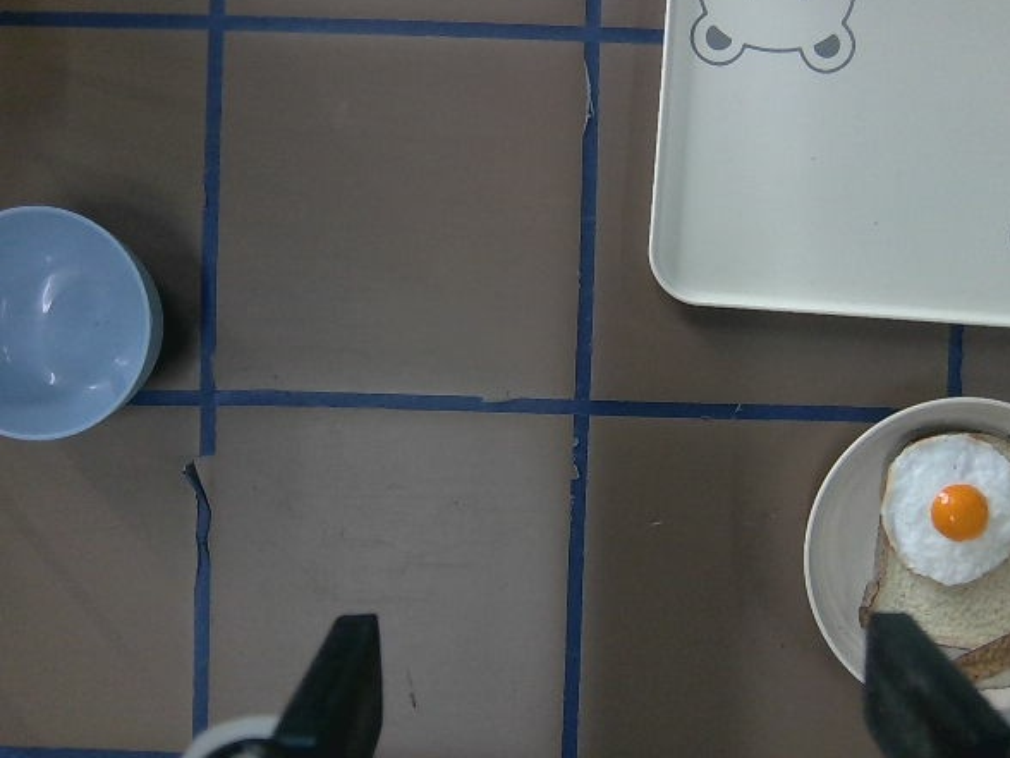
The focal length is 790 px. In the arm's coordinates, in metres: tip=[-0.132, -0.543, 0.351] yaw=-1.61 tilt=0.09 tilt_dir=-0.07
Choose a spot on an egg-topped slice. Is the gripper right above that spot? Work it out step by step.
Egg-topped slice: at (955, 495)
Spot straight below the gripper: (572, 429)
Error right in the image ≈ 0.231 m
Error up in the image ≈ -0.039 m
Image right, in the arm's axes = (cos(yaw), sin(yaw)) = (cos(-1.61), sin(-1.61)) = (-0.039, -0.999)
Image up, in the arm's axes = (-sin(yaw), cos(yaw)) = (0.999, -0.039)
Move = error right × image right + error up × image up = 0.231 × (-0.039, -0.999) + (-0.039) × (0.999, -0.039) = (-0.048, -0.229) m
Target = tip + move = (-0.132, -0.543) + (-0.048, -0.229) = (-0.180, -0.772) m
Distance to move = √((-0.048)² + (-0.229)²) = 0.234 m
Lined up (within 0.02 m)? 0.234 ≥ 0.02, so no
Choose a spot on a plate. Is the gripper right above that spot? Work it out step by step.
Plate: at (842, 533)
Spot straight below the gripper: (572, 429)
Error right in the image ≈ 0.171 m
Error up in the image ≈ -0.068 m
Image right, in the arm's axes = (cos(yaw), sin(yaw)) = (cos(-1.61), sin(-1.61)) = (-0.039, -0.999)
Image up, in the arm's axes = (-sin(yaw), cos(yaw)) = (0.999, -0.039)
Move = error right × image right + error up × image up = 0.171 × (-0.039, -0.999) + (-0.068) × (0.999, -0.039) = (-0.075, -0.168) m
Target = tip + move = (-0.132, -0.543) + (-0.075, -0.168) = (-0.207, -0.711) m
Distance to move = √((-0.075)² + (-0.168)²) = 0.184 m
Lined up (within 0.02 m)? 0.184 ≥ 0.02, so no
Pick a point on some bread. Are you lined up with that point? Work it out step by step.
Bread: at (967, 616)
Spot straight below the gripper: (572, 429)
Error right in the image ≈ 0.246 m
Error up in the image ≈ -0.118 m
Image right, in the arm's axes = (cos(yaw), sin(yaw)) = (cos(-1.61), sin(-1.61)) = (-0.039, -0.999)
Image up, in the arm's axes = (-sin(yaw), cos(yaw)) = (0.999, -0.039)
Move = error right × image right + error up × image up = 0.246 × (-0.039, -0.999) + (-0.118) × (0.999, -0.039) = (-0.127, -0.241) m
Target = tip + move = (-0.132, -0.543) + (-0.127, -0.241) = (-0.259, -0.784) m
Distance to move = √((-0.127)² + (-0.241)²) = 0.272 m
Lined up (within 0.02 m)? 0.272 ≥ 0.02, so no
